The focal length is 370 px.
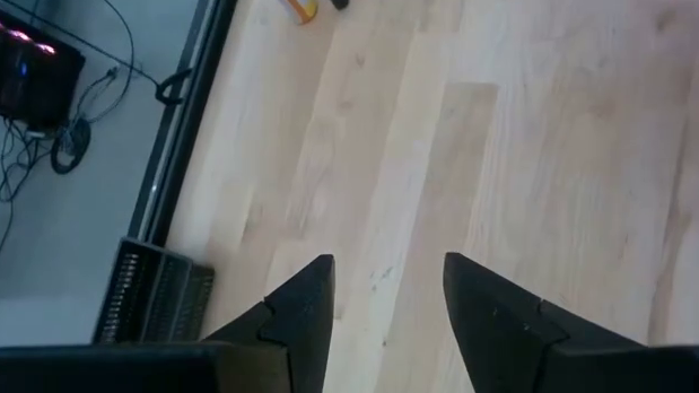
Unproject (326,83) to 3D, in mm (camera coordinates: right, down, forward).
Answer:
(-25, -125, 406)

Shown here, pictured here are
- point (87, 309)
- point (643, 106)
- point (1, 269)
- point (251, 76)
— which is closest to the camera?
point (643, 106)

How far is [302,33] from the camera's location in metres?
0.432

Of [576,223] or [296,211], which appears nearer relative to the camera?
[576,223]

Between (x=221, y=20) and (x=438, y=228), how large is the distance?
380 mm

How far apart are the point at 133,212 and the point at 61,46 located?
42.95 inches

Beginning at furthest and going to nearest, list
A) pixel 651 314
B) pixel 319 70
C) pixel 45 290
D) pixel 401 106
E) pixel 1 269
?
pixel 1 269
pixel 45 290
pixel 319 70
pixel 401 106
pixel 651 314

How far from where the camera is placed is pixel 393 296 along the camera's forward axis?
1.098ft

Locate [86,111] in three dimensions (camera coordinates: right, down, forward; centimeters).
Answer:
(-141.0, -45.7, 196.2)

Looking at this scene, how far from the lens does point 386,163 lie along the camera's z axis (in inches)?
14.24

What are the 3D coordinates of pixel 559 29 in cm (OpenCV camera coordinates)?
(18.7, -14.8, 32.2)

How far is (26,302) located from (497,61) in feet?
8.055

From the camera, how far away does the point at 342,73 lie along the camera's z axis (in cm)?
40.0

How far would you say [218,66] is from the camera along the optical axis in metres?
0.474

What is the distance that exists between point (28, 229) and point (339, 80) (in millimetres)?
2351

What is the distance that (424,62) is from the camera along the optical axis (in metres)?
0.366

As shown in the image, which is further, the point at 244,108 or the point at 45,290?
the point at 45,290

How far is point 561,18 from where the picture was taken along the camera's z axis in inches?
12.75

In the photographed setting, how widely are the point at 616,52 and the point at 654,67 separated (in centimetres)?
3.0

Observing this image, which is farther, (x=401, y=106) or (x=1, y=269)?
(x=1, y=269)

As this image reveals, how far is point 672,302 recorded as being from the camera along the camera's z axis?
0.257 meters

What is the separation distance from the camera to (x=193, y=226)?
439 mm

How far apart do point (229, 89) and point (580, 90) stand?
0.380 meters
